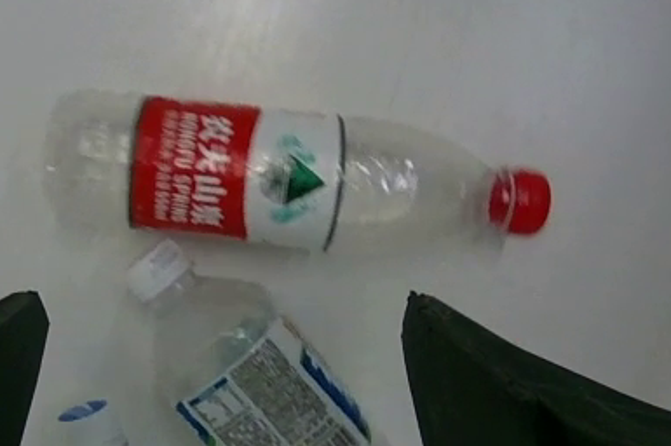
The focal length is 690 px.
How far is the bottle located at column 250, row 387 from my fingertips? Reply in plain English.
I'd put it at 15.6 centimeters.

